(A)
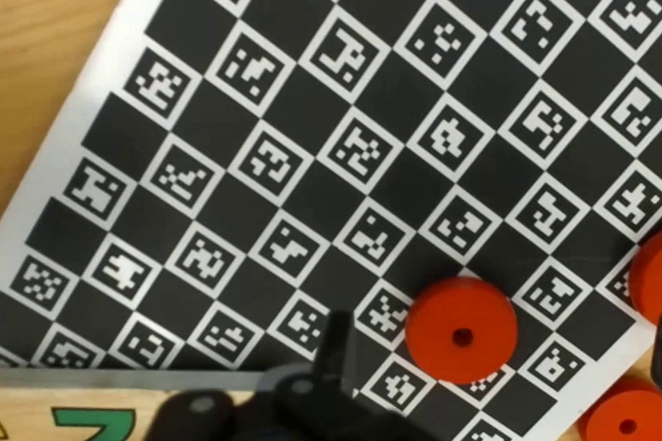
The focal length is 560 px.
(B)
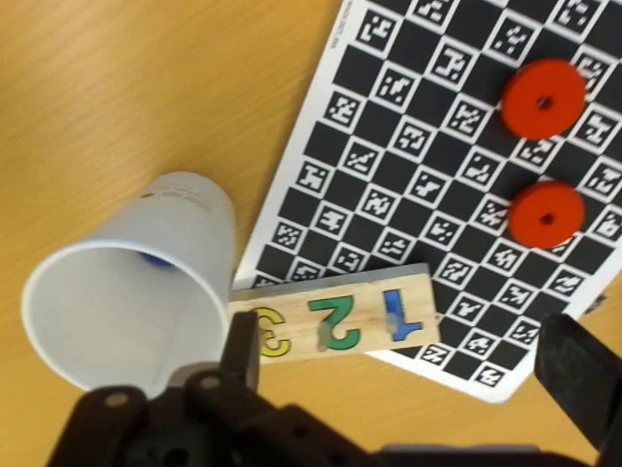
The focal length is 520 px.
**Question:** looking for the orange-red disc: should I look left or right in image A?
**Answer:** right

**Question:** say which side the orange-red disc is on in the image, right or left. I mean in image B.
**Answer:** right

